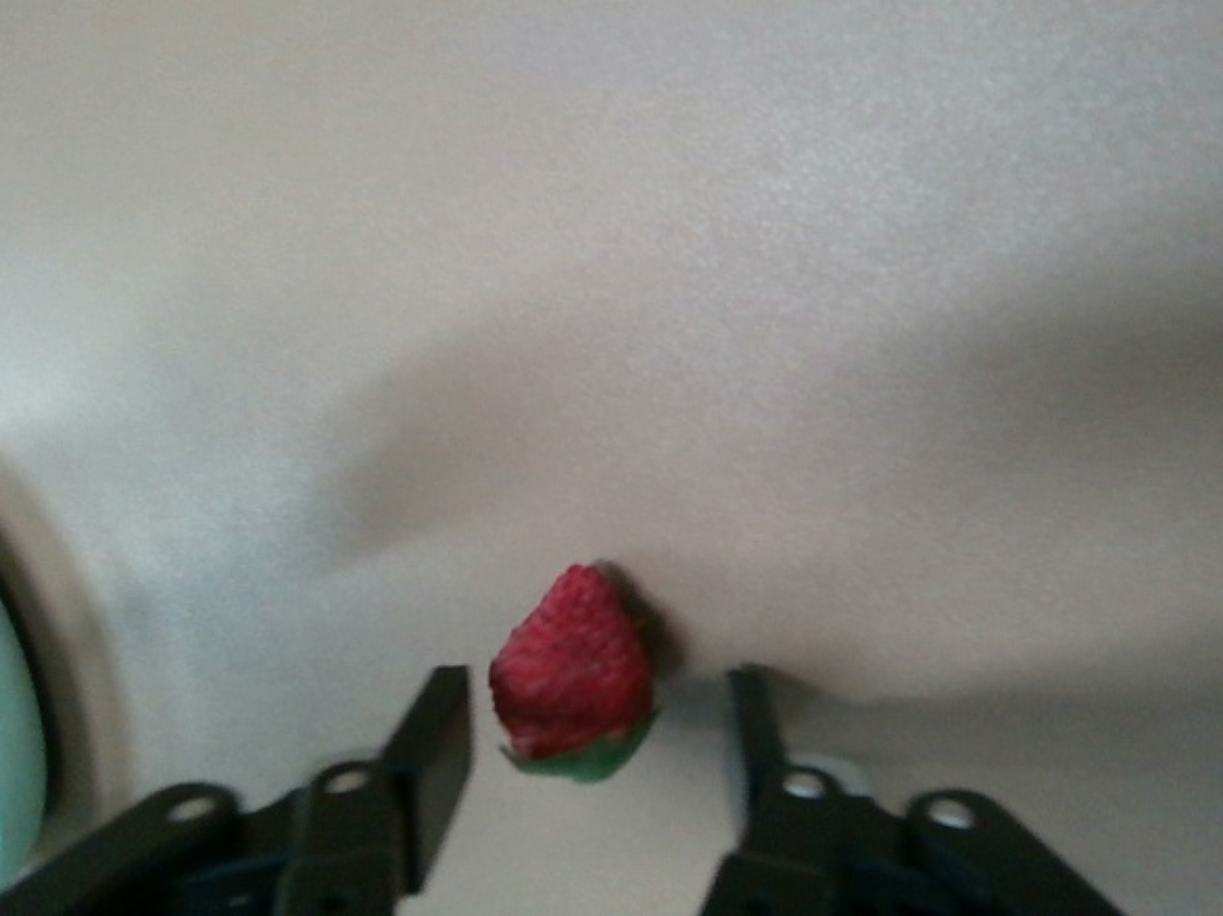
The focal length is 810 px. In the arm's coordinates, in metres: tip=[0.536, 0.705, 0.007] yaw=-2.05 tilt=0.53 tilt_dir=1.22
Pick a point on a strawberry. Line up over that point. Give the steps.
Strawberry: at (572, 681)
Going straight down, the gripper lands at: (601, 712)
Error right in the picture ≈ 0.002 m
Error up in the picture ≈ 0.013 m
Picture right, in the arm's axes = (cos(yaw), sin(yaw)) = (cos(-2.05), sin(-2.05)) = (-0.461, -0.887)
Picture up, in the arm's axes = (-sin(yaw), cos(yaw)) = (0.887, -0.461)
Move = error right * picture right + error up * picture up = 0.002 * (-0.461, -0.887) + 0.013 * (0.887, -0.461) = (0.011, -0.008) m
Target = tip + move = (0.536, 0.705) + (0.011, -0.008) = (0.547, 0.697) m
Length of the move = sqrt(0.011^2 + (-0.008)^2) = 0.014 m
Already lined up (within 0.02 m)? 0.014 < 0.02, so yes
